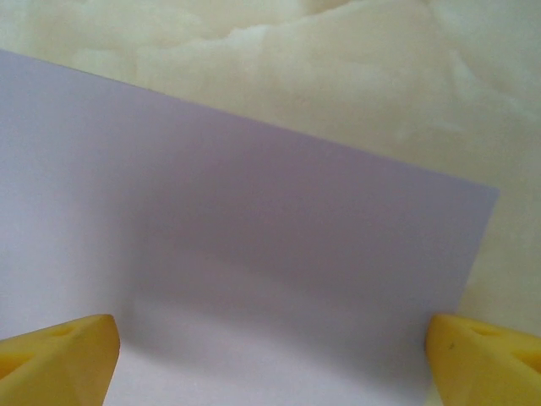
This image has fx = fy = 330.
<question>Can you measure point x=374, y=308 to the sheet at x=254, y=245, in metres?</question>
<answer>0.039 m.</answer>
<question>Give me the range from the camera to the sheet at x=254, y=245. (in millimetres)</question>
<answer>98 mm.</answer>
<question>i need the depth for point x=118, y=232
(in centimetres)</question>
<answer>10.2 cm.</answer>
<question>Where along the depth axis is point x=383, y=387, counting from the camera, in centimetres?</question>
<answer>9.7 cm.</answer>
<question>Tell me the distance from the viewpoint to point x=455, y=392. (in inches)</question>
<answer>3.2 in.</answer>
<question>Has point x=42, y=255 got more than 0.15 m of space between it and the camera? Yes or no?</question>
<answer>No.</answer>
